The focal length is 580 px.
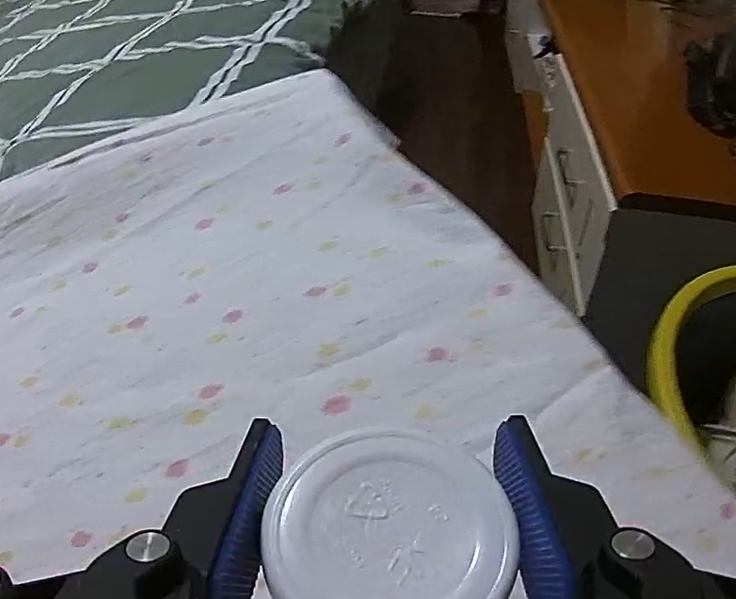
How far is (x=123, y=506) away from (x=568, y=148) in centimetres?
90.4

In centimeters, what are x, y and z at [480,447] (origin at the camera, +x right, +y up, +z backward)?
(4.4, -5.9, -22.1)

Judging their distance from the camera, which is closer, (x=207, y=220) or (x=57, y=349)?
(x=57, y=349)

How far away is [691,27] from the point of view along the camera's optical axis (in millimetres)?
1112

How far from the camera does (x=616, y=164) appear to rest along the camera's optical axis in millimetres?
690

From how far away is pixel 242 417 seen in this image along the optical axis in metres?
0.234

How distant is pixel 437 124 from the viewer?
1.990 m

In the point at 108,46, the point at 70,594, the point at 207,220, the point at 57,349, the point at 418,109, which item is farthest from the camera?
the point at 418,109

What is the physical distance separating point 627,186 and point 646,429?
51.2cm

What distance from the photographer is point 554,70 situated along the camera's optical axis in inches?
40.70

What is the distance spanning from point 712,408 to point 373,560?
1.411 feet

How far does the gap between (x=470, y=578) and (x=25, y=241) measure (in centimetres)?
33.2

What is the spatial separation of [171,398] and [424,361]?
112 millimetres

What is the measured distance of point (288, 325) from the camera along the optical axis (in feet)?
0.882

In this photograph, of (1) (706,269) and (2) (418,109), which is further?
(2) (418,109)

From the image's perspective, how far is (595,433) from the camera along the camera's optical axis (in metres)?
0.221

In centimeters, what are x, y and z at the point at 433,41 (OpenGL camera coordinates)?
(30.5, 121.6, -254.0)

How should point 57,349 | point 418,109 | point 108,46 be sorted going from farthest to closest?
point 418,109
point 108,46
point 57,349

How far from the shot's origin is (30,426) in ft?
0.755

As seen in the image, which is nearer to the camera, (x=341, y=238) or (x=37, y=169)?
(x=341, y=238)

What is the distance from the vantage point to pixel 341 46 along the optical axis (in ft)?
3.646

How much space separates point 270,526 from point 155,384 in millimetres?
174

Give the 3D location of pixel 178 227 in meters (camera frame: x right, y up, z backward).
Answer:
(-0.110, 0.041, -0.322)
